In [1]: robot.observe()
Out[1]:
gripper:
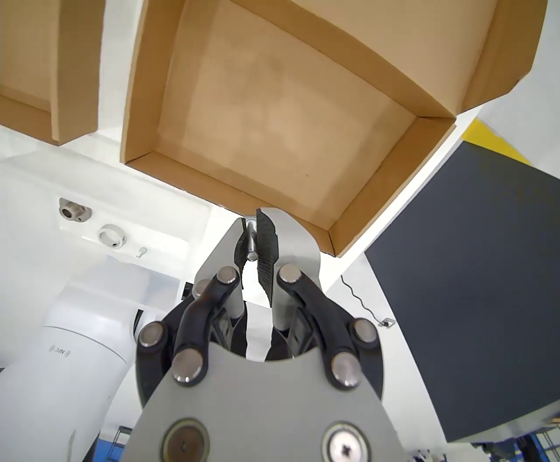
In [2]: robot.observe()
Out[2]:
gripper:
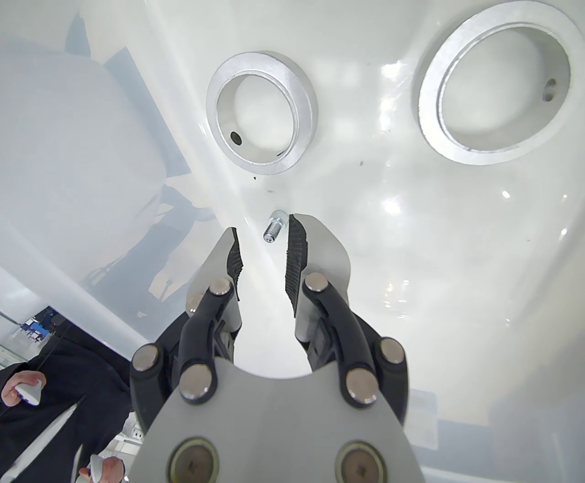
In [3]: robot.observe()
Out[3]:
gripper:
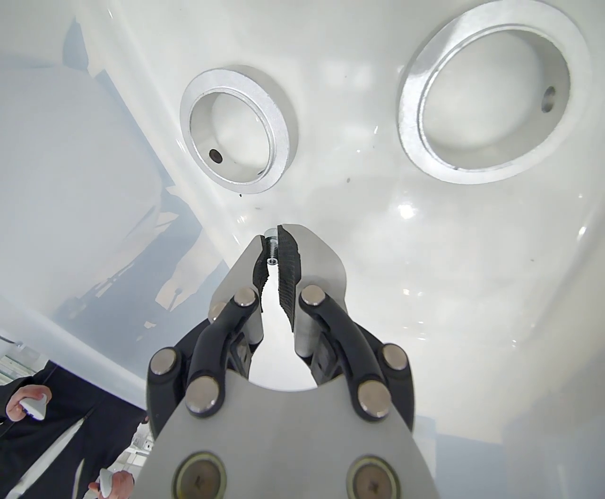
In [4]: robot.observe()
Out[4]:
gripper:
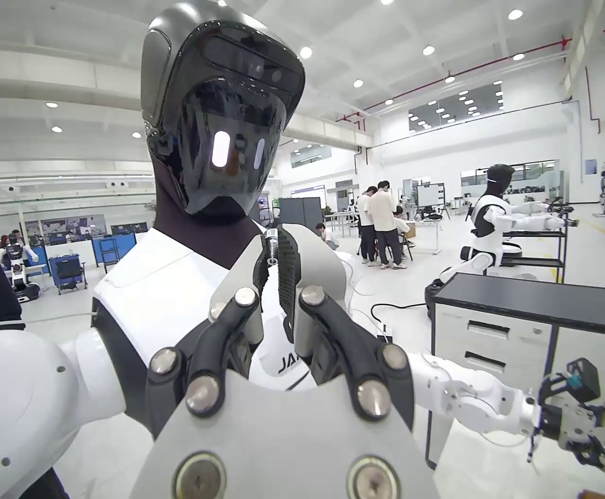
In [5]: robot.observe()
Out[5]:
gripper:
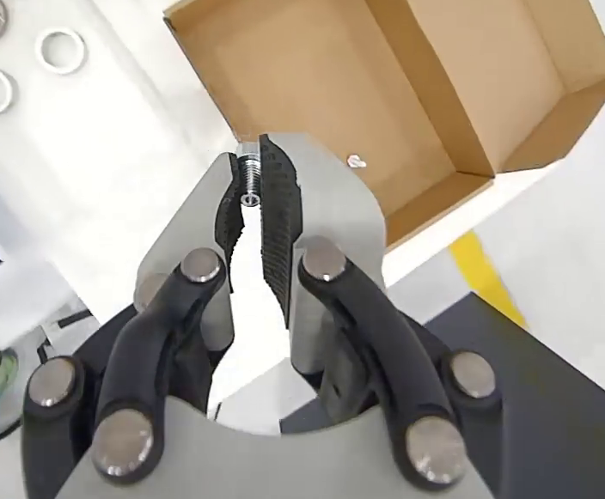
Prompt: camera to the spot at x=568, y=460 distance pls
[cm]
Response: 83.1 cm

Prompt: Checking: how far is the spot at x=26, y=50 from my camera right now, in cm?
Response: 38.8 cm

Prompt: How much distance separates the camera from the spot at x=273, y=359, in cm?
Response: 53.4 cm

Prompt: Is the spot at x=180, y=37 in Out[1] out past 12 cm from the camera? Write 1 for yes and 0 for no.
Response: 1

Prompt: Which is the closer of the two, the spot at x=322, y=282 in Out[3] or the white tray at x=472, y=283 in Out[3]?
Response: The spot at x=322, y=282 in Out[3]

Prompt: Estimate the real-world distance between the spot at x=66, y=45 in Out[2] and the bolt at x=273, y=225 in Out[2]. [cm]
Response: 15.4 cm

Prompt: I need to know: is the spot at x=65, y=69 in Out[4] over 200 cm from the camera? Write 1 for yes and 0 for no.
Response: 1

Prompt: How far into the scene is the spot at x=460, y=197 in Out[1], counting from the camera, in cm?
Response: 83.4 cm

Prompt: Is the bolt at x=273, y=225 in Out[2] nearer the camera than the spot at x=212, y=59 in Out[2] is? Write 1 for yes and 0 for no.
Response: 0

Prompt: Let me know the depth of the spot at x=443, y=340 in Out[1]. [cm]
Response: 66.9 cm

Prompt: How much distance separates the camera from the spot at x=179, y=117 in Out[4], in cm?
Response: 22.5 cm

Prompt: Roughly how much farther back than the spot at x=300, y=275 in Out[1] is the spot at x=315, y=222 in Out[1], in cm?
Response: 26.6 cm

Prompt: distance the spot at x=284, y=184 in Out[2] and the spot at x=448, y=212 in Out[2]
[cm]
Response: 8.6 cm

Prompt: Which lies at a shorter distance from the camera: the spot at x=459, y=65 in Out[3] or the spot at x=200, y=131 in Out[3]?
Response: The spot at x=459, y=65 in Out[3]

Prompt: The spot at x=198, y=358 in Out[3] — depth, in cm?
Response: 6.6 cm

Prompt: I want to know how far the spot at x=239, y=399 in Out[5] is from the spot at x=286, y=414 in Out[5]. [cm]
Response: 15.9 cm

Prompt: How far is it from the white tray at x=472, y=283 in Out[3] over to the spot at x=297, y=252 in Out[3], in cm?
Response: 9.7 cm

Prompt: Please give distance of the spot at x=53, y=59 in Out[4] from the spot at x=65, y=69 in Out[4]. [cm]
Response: 17.3 cm

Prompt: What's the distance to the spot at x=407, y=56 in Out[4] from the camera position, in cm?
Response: 402.2 cm

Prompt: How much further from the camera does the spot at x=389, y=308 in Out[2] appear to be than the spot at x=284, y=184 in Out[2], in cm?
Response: 4.7 cm

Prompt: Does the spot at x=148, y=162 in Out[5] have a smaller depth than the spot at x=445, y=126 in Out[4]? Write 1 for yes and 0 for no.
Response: 1

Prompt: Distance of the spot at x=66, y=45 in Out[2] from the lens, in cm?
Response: 10.8 cm

